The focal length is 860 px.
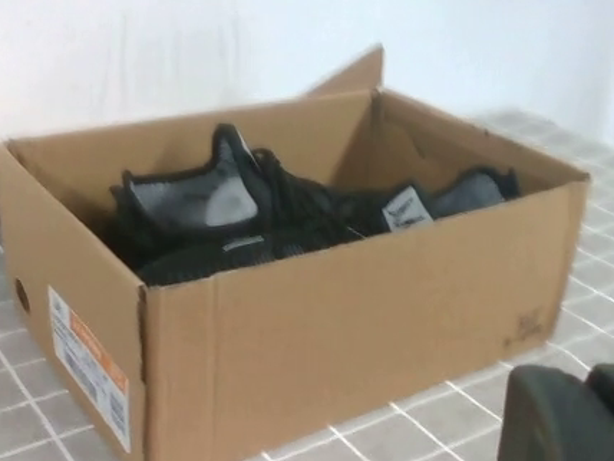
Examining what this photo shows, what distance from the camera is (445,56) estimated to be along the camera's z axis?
102.4cm

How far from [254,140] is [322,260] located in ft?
0.785

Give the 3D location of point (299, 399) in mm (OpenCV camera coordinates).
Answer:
(-4, 96, 491)

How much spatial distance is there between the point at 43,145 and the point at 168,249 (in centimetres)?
11.5

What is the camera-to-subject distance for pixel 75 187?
1.946ft

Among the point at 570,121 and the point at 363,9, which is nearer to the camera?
the point at 363,9

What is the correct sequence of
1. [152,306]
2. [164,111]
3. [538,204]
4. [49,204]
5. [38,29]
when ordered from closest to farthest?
[152,306] < [49,204] < [538,204] < [38,29] < [164,111]

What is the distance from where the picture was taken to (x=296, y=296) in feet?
1.480

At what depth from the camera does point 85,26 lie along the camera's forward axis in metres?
0.745

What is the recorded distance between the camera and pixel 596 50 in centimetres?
116.7

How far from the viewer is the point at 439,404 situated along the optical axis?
54.5 cm

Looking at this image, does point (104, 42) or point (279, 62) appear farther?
point (279, 62)

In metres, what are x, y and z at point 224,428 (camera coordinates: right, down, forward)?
(-0.044, 0.107, 0.464)

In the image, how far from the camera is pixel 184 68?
2.693 feet

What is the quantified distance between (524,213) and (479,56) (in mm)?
559

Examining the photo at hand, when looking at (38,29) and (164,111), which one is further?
(164,111)

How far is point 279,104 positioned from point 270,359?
26.9 centimetres

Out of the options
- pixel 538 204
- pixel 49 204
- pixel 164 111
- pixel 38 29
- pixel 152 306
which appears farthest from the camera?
pixel 164 111

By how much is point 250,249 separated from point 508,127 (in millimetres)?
613

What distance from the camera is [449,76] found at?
104.4 centimetres

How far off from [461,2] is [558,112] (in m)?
0.261

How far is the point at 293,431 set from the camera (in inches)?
19.70

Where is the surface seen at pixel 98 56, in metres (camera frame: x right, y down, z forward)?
(-0.186, -0.155, 0.764)
